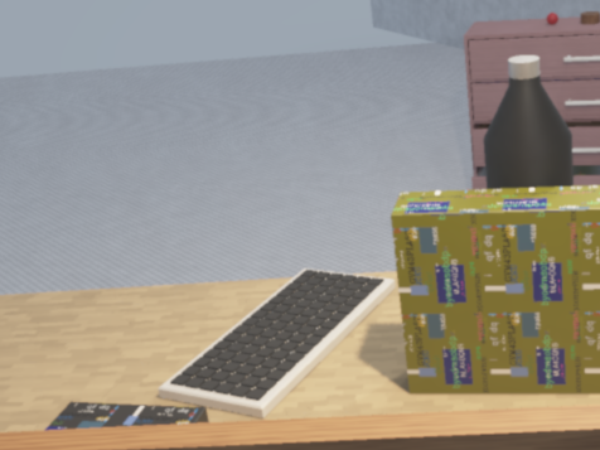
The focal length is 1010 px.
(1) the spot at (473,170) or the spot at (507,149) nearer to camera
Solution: That's the spot at (507,149).
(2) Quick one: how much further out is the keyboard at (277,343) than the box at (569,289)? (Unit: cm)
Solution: My estimate is 19.2 cm.
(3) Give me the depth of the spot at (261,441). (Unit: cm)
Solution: 48.1 cm, roughly.
